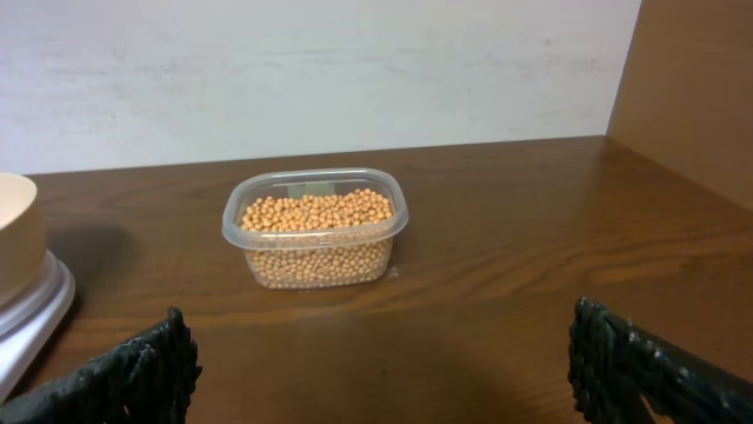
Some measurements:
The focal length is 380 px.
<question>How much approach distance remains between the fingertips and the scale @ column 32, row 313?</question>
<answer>Roughly 15.6 cm.</answer>
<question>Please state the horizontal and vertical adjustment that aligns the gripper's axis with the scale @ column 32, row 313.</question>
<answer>Left: 26.1 cm / down: 12.0 cm.</answer>
